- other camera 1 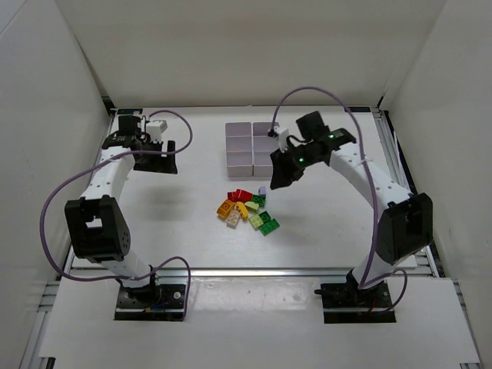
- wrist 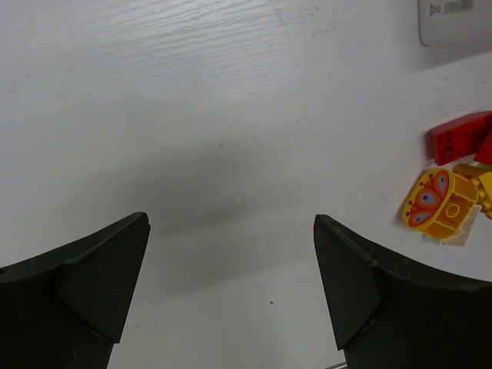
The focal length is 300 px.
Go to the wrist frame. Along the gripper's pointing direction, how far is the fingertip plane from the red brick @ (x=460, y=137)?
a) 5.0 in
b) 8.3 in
a
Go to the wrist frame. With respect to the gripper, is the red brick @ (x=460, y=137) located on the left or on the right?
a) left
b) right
b
